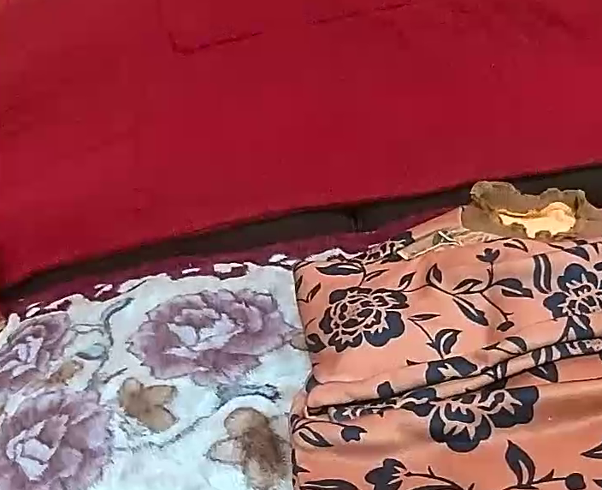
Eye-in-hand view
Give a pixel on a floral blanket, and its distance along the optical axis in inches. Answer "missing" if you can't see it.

(115, 393), 14.8 inches

